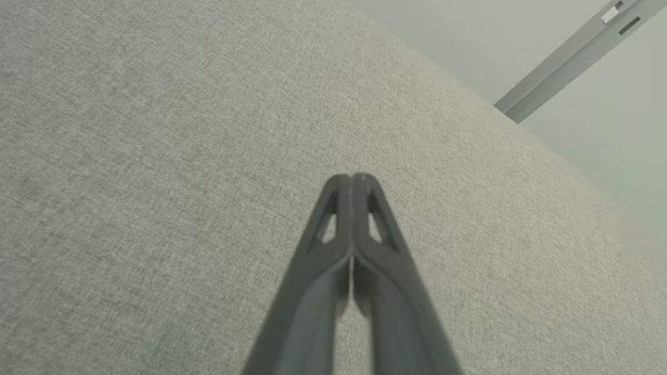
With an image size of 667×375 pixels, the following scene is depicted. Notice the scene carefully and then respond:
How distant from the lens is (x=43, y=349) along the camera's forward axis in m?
0.133

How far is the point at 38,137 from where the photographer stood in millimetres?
163

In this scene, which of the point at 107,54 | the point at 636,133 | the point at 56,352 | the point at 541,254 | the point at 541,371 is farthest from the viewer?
the point at 636,133

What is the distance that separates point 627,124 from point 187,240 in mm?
855

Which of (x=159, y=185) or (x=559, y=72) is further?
(x=559, y=72)

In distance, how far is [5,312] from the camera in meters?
0.132

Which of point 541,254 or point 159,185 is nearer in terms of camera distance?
point 159,185

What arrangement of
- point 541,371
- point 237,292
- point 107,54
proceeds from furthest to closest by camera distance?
point 541,371
point 107,54
point 237,292

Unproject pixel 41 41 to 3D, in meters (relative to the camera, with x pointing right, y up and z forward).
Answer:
(-0.130, 0.065, 0.187)

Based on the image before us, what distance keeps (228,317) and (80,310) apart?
0.050 m

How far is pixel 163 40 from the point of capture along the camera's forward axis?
226 millimetres

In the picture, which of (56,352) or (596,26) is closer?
(56,352)

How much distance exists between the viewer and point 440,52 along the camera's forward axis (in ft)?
2.407

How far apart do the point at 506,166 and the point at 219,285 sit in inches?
10.58

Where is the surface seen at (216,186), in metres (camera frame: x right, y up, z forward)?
(-0.051, 0.001, 0.192)

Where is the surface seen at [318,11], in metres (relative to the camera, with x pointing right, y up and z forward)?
(-0.011, 0.143, 0.340)

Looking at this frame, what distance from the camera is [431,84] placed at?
1.248 ft

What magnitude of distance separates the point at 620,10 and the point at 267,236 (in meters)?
0.719

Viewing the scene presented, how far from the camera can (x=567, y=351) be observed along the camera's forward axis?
255mm

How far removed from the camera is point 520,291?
263 mm

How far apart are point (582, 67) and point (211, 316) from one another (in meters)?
0.766

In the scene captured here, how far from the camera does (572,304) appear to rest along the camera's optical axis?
0.284 metres

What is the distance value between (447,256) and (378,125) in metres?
0.096
